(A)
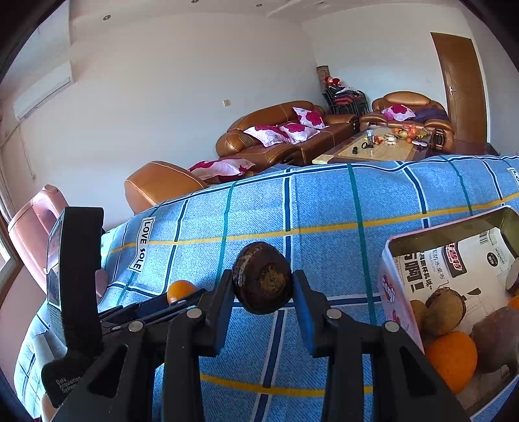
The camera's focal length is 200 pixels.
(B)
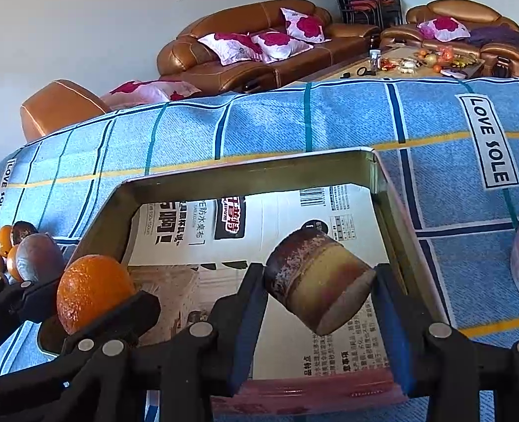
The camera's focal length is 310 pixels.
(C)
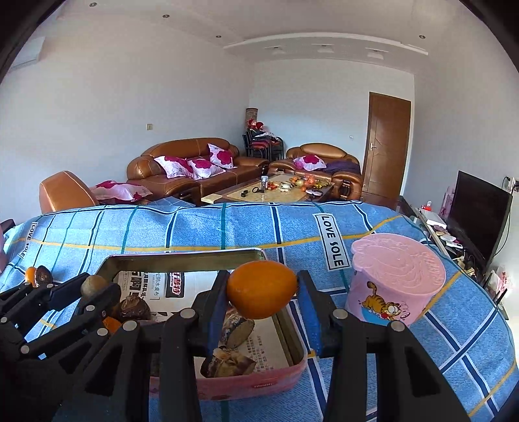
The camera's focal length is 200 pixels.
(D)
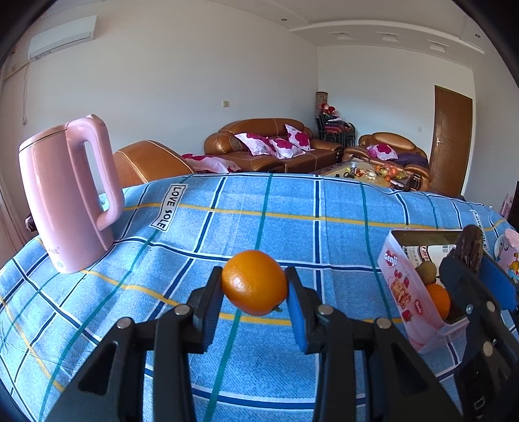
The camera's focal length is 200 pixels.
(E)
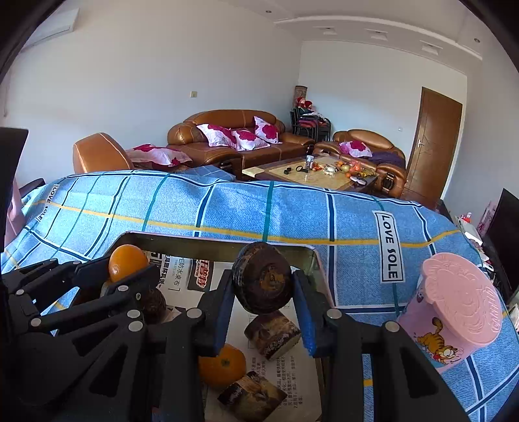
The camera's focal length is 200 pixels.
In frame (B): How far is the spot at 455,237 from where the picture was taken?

Roughly 17.3 centimetres from the viewpoint.

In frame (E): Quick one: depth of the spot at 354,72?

Around 274.7 centimetres.

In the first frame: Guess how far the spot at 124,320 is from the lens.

I'd say 13.3 centimetres.

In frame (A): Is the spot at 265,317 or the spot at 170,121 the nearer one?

That would be the spot at 265,317.

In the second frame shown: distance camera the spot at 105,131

About 31.6 centimetres from the camera.

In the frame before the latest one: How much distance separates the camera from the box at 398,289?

The box at 398,289 sits about 16.4 centimetres away.

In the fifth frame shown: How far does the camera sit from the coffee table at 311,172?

Roughly 153.3 centimetres from the viewpoint.

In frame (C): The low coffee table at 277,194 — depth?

About 160.4 centimetres from the camera.

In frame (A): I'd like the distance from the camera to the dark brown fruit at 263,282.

About 10.5 centimetres from the camera.

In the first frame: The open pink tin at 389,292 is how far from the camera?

Roughly 11.5 centimetres.

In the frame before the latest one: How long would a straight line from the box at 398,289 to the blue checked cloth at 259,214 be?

Around 21.0 centimetres, point to point.

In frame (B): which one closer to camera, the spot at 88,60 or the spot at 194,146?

It's the spot at 194,146.

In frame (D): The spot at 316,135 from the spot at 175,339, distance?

It's about 424.9 centimetres.

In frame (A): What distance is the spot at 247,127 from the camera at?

221.4 centimetres.

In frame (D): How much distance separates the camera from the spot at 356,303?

The spot at 356,303 sits about 17.2 centimetres away.

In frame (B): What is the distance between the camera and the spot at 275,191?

The spot at 275,191 sits about 23.0 centimetres away.

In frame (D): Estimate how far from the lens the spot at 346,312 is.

Roughly 16.3 centimetres from the viewpoint.

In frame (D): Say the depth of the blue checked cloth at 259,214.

The depth is 28.7 centimetres.

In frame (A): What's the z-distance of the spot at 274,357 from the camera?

Somewhere near 12.9 centimetres.

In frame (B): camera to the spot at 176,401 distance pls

The camera is 5.6 centimetres from the spot at 176,401.

